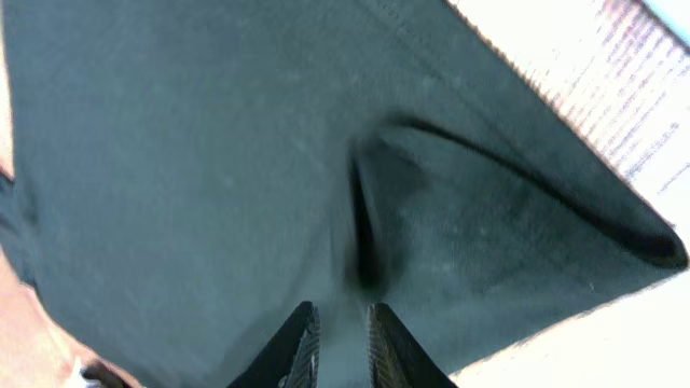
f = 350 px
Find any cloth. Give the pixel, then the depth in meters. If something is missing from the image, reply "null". (217, 141), 0.183 meters
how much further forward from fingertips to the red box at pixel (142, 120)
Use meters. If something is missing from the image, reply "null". null
